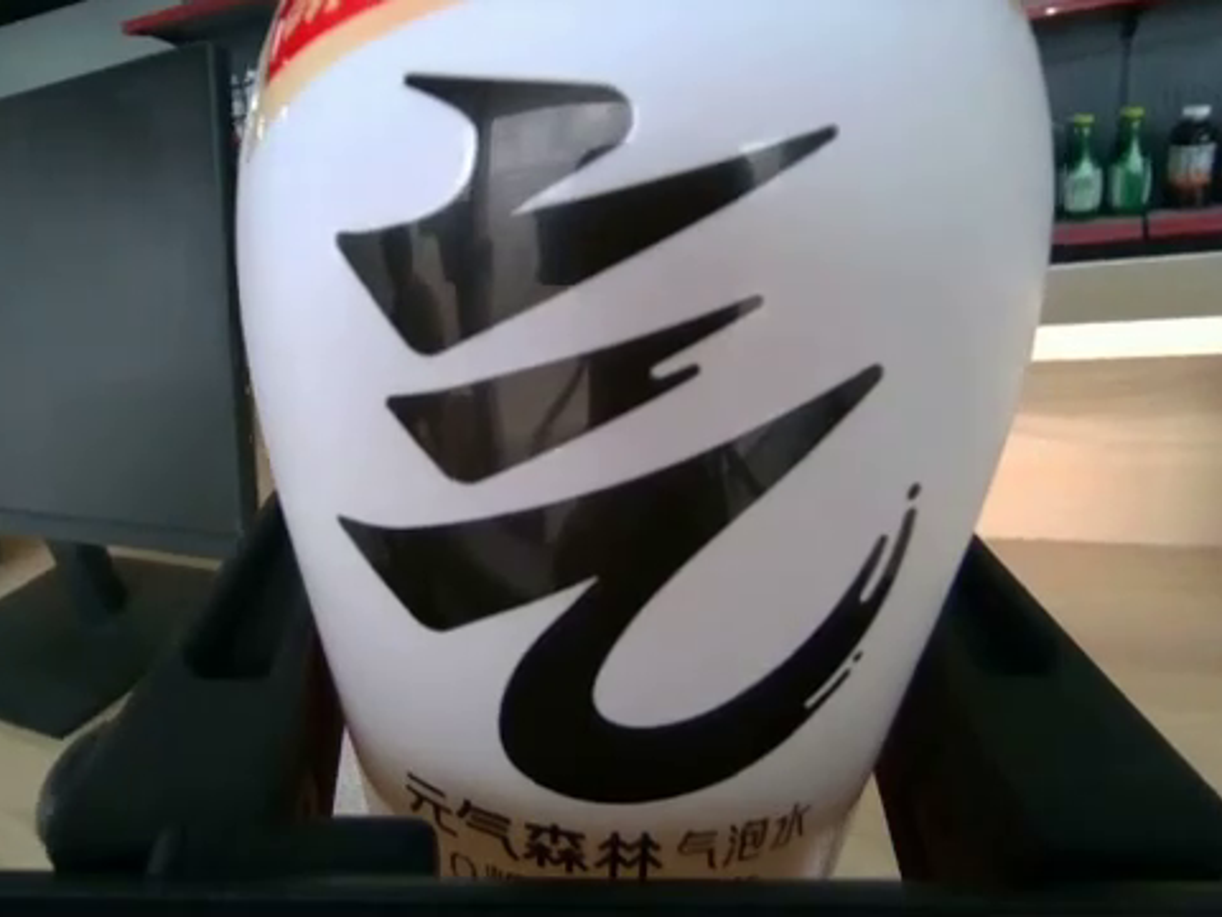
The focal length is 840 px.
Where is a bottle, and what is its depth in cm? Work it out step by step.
Location: (1192, 138)
Endpoints: (1186, 208), (1197, 104)
Apparent span = √((1197 - 1186)² + (208 - 104)²) = 105 px
Physical span ≈ 20.5 cm
Distance from the camera = focal length × physical span / apparent span = 840 × 20.5 / 105 = 164.0 cm
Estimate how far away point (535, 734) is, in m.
0.072
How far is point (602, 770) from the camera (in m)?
0.072
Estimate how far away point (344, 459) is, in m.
0.065
